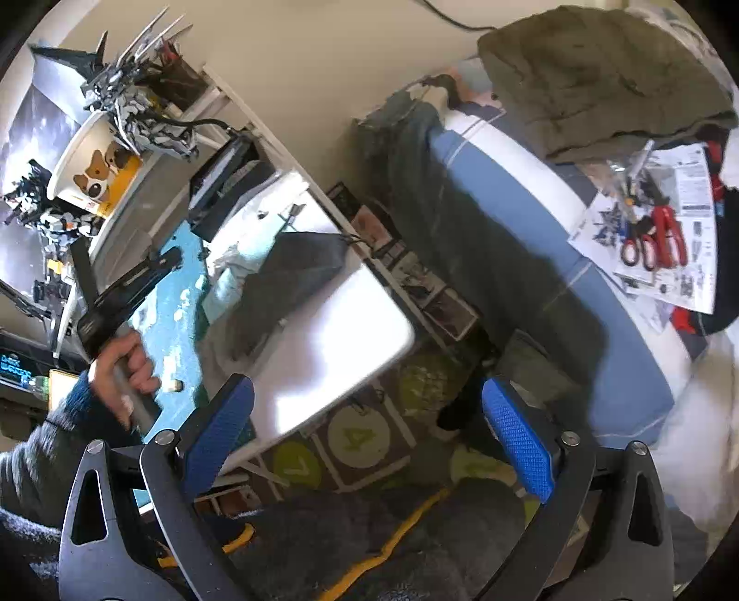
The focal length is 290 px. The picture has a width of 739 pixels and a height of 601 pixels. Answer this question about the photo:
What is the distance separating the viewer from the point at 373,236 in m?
0.775

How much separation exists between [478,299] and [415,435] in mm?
518

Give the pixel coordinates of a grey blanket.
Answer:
[600,78]

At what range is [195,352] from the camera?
1.058ft

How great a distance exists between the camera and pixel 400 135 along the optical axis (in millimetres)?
555

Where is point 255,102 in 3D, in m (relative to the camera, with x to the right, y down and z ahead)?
(-0.250, -0.436, 0.479)

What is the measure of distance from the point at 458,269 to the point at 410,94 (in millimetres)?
445

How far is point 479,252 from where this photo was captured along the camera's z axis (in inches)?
19.77

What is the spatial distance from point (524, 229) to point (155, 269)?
497 millimetres

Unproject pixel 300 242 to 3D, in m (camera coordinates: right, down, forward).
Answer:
(-0.070, -0.060, 0.282)

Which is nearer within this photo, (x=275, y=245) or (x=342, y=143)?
(x=275, y=245)

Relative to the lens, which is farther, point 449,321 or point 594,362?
point 449,321

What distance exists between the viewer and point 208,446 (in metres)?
0.072

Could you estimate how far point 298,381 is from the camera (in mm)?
253

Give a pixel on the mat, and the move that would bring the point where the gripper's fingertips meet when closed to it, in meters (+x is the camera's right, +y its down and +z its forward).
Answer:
[170,301], offset (-0.323, -0.037, 0.254)

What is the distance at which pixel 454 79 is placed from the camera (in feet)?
1.630

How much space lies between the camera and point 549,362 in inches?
17.78

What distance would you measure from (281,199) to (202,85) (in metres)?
0.329

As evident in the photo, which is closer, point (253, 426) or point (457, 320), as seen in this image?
point (253, 426)
